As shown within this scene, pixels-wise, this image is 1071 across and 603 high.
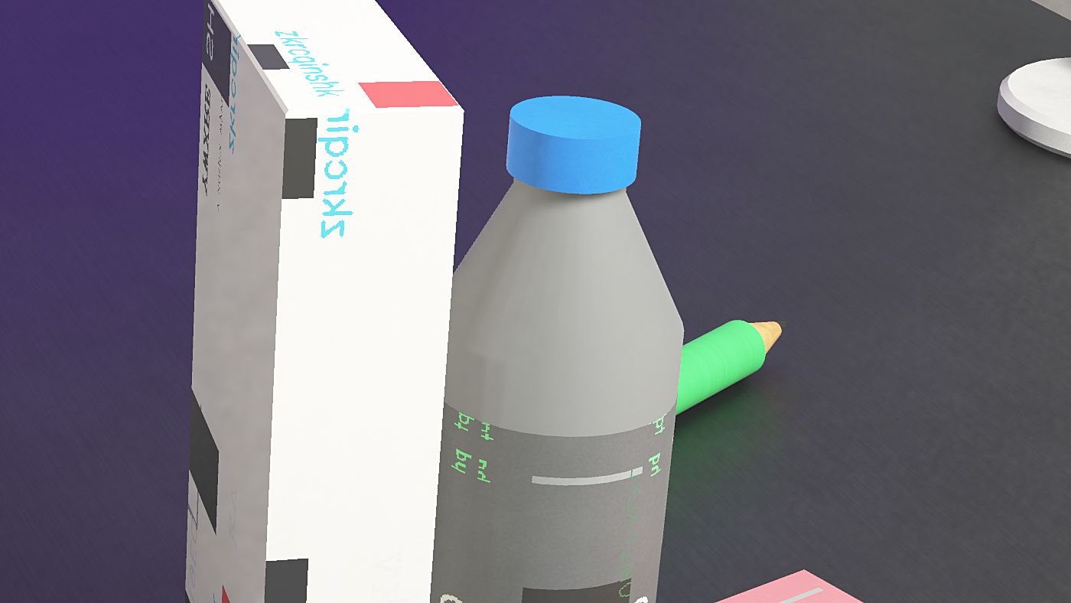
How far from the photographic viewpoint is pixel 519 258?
2.061 ft

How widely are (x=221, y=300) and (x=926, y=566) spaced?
0.822 feet

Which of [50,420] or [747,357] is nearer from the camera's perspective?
[50,420]

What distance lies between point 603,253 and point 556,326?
0.020 m

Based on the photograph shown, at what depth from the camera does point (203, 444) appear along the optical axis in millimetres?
680

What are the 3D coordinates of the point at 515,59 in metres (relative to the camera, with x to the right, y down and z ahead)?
(-0.009, -0.106, 1.213)

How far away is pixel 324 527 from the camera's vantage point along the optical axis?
613 millimetres

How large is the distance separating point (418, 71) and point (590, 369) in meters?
0.079

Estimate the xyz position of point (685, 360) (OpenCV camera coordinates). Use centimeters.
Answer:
(4.7, 1.9, 87.7)

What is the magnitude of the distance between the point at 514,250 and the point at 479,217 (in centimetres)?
40.2

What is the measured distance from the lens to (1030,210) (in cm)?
108.4

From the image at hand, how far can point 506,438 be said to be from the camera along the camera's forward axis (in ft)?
2.075

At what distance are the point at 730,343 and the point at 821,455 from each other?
5.4 centimetres

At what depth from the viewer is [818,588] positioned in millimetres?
695

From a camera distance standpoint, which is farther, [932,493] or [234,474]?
[932,493]

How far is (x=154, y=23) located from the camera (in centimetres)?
122.1

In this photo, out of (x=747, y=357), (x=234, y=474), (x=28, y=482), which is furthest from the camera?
(x=747, y=357)

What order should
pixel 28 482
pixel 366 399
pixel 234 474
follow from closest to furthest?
1. pixel 366 399
2. pixel 234 474
3. pixel 28 482

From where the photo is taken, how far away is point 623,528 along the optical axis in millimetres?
646

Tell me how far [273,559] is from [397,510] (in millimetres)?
30

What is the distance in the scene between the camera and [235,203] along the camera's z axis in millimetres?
628

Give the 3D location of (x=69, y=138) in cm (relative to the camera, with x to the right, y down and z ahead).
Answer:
(-18.1, -6.3, 107.5)
